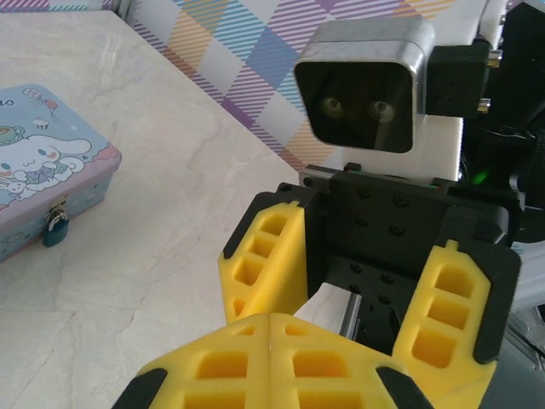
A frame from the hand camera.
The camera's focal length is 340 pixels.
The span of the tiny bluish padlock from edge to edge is 2.1 centimeters.
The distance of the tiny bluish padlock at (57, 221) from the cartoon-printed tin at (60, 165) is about 5.5 centimeters.
